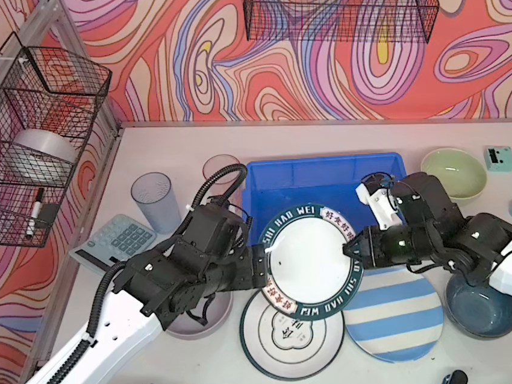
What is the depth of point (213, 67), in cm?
114.4
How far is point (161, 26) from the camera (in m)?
1.055
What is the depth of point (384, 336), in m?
0.866
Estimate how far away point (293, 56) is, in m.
1.133
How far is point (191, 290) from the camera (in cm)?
52.3
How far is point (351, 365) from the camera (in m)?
0.829
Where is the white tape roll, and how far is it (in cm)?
(49, 157), 71.6 cm
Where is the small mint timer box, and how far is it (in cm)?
(500, 158), 113.5 cm
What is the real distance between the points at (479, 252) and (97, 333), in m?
0.439
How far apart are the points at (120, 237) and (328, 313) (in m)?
0.518
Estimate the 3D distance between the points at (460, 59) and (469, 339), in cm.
68.3
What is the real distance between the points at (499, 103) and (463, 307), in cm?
63.9
